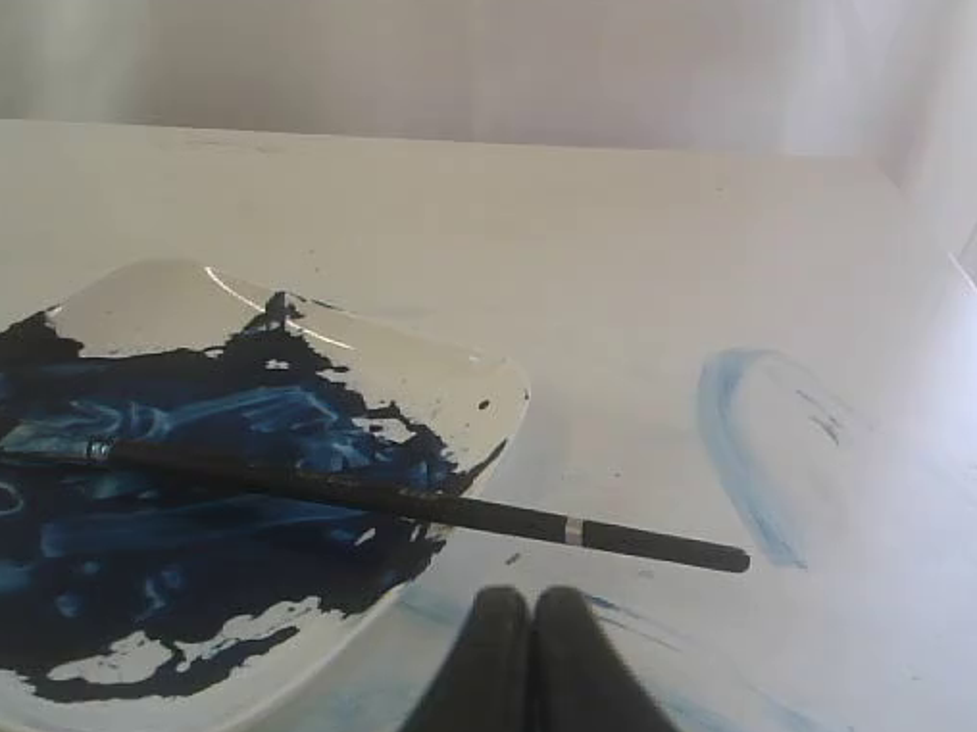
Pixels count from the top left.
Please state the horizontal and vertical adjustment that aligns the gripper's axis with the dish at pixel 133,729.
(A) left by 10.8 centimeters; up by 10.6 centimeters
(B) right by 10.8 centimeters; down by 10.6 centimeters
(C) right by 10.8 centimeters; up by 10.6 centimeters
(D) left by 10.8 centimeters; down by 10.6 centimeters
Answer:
(D)
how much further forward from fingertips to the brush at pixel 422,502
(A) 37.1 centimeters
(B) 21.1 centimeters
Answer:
(B)
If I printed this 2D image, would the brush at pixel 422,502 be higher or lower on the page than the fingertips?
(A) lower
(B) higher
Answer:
(B)
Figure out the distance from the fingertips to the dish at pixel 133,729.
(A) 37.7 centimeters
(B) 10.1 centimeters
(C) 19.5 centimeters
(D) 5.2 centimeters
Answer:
(C)
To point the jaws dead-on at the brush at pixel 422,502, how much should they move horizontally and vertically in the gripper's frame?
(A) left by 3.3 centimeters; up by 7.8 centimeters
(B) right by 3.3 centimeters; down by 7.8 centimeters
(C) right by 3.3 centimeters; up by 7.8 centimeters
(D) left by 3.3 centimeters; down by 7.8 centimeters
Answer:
(D)
